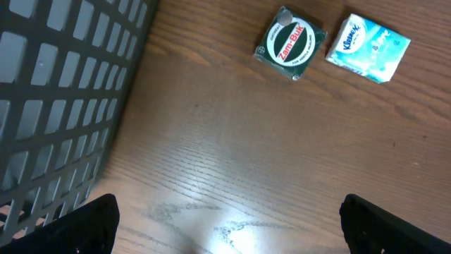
How far do I shift left or right to line up with the green Zam-Buk tin at [293, 38] in m?
0.077m to the right
How far do I shift left or right to line up with the Kleenex pack at [368, 48] in m?
0.161m to the right
How far must the jaws travel forward to reach the level of the green Zam-Buk tin at [293, 38] in m?
0.211m
I'm the arm. In my wrist camera, how far is the Kleenex pack at [368, 48] above or below where I'm pointing in m?
0.040m up
remaining gripper advance to the Kleenex pack at [368, 48] in m?
0.201m
